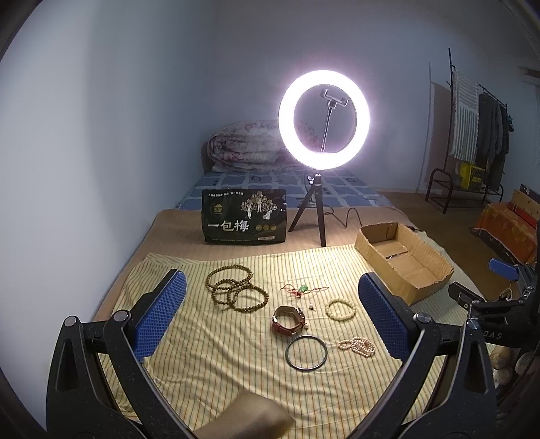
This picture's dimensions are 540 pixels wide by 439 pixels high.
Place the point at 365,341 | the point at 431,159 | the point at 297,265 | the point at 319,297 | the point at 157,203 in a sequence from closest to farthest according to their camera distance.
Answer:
the point at 365,341, the point at 319,297, the point at 297,265, the point at 157,203, the point at 431,159

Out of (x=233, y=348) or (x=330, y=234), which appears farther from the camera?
(x=330, y=234)

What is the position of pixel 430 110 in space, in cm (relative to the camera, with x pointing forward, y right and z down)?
(155.7, 174.8, -112.2)

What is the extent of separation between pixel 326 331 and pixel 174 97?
1012mm

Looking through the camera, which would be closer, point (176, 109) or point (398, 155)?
point (176, 109)

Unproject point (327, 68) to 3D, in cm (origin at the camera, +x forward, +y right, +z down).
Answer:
(142.8, 49.5, -125.4)

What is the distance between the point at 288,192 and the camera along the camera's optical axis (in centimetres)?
100.3

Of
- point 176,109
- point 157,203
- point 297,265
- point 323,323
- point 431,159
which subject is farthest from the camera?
point 431,159

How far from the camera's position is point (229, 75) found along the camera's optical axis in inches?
56.10

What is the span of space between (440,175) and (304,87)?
2.27 meters

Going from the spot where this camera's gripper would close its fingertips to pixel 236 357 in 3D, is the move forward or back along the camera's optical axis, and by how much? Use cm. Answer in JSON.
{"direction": "forward", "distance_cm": 15.1}

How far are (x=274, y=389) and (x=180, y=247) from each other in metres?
0.45

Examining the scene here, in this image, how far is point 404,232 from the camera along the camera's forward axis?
542mm

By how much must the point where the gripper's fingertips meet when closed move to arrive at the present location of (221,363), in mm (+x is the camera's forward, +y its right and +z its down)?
(140, -80, 212)

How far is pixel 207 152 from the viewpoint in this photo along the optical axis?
1247 millimetres

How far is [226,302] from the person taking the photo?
0.38 meters

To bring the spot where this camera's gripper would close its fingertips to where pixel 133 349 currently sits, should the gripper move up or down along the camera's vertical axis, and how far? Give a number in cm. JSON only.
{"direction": "down", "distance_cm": 1.9}

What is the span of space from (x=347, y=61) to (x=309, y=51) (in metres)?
0.36

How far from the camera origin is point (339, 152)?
20.77 inches

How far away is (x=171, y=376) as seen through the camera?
0.754ft

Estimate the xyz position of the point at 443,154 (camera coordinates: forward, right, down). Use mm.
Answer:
(1767, 2062, -701)

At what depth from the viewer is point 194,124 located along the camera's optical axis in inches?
42.01

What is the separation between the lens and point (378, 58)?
4.454 feet

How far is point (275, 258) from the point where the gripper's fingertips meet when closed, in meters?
0.41

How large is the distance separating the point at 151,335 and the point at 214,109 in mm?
1752

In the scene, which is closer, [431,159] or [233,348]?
[233,348]

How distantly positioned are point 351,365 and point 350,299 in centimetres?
15.6
